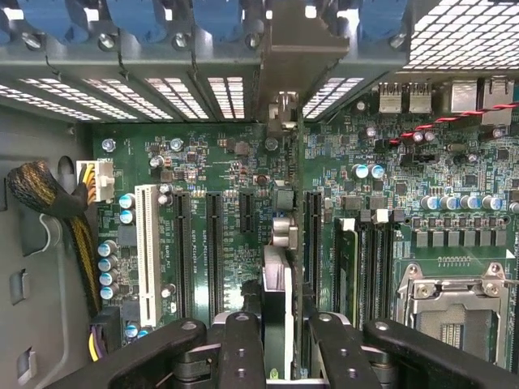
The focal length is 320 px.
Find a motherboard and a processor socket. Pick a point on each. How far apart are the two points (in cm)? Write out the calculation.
Motherboard: at (411, 227), depth ≈ 20.6 cm
Processor socket: at (462, 312), depth ≈ 21.0 cm
Difference in the image plane ≈ 6.8 cm
Depth difference = 21.0 − 20.6 = 0.4 cm
Distance = √(difference in the image plane² + depth difference²) = √(6.8² + 0.4²) = 6.8 cm
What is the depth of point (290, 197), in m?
0.138
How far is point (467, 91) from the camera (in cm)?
17.3
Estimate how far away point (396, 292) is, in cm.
20.9
